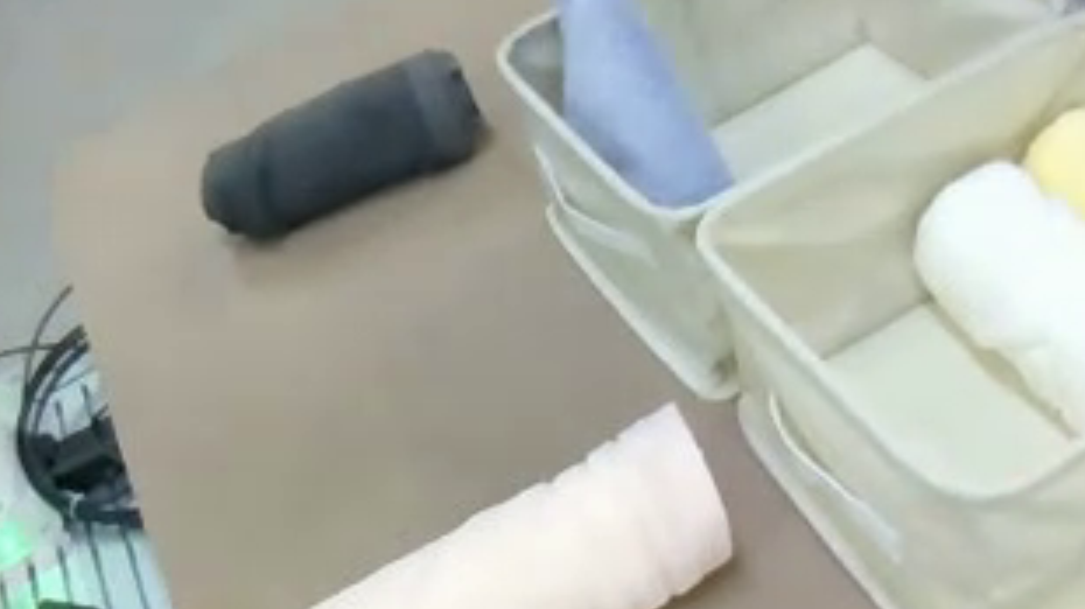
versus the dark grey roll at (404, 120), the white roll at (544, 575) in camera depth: closer
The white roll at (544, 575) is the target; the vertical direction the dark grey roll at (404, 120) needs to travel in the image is down.
